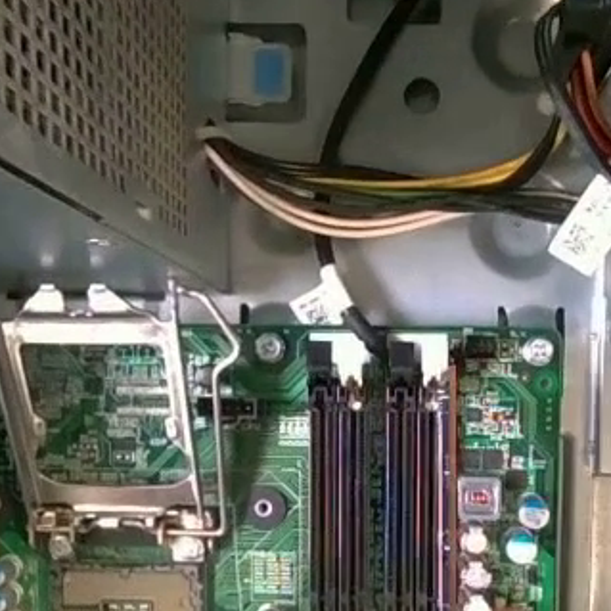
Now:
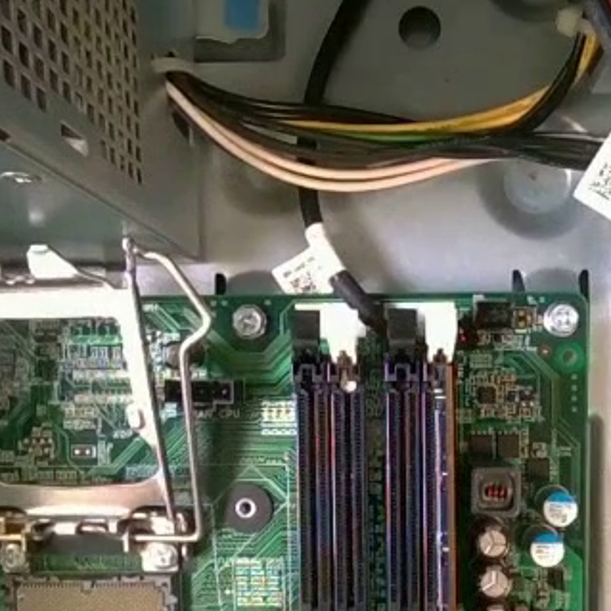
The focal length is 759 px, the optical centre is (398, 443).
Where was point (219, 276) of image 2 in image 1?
[243, 306]
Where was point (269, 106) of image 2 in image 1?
[292, 166]
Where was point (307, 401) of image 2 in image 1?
[319, 417]
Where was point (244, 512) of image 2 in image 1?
[262, 511]
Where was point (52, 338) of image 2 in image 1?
[99, 358]
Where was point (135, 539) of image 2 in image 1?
[167, 533]
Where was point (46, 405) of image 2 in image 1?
[93, 415]
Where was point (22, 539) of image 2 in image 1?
[70, 531]
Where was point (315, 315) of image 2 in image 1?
[327, 344]
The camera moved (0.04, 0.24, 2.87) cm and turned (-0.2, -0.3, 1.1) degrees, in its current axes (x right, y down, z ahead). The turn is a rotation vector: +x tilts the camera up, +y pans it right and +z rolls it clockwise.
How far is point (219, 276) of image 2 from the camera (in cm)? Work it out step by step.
Match in image 1: (243, 306)
Lens distortion: small
Corrected for the turn = (243, 306) rotated by (0.2, 0.3, -1.1) degrees = (244, 306)
Parallax in y = 306 − 276 = 30 px
Pixels from centre = 306 − 443 = -137 px
Depth = (focal length × move down − pixels from centre × move ahead) ÷ parallax = (759 × 0.24 − (-137) × 2.87) ÷ 30 = (182.16 − (-393.19)) ÷ 30 = 575.35 ÷ 30 = 19.2 cm
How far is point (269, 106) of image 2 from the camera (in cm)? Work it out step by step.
Match in image 1: (292, 166)
Lens distortion: small
Corrected for the turn = (292, 166) rotated by (0.2, 0.3, -1.1) degrees = (291, 165)
Parallax in y = 165 − 106 = 59 px
Pixels from centre = 165 − 443 = -278 px
Depth = (focal length × move down − pixels from centre × move ahead) ÷ parallax = (759 × 0.24 − (-278) × 2.87) ÷ 59 = (182.16 − (-797.86)) ÷ 59 = 980.02 ÷ 59 = 16.6 cm
